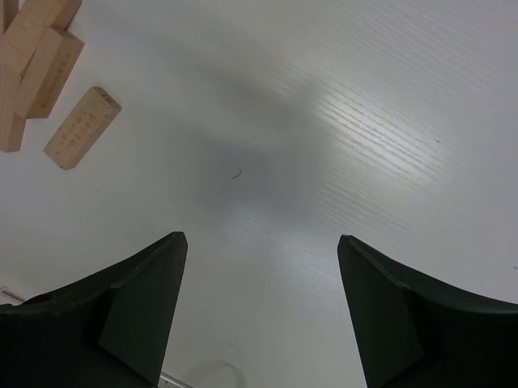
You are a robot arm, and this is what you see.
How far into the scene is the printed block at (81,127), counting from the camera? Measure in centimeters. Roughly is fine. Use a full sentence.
The printed block at (81,127) lies at roughly 26 centimeters from the camera.
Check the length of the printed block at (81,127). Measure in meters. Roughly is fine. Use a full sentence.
The real-world length of the printed block at (81,127) comes to approximately 0.08 meters.
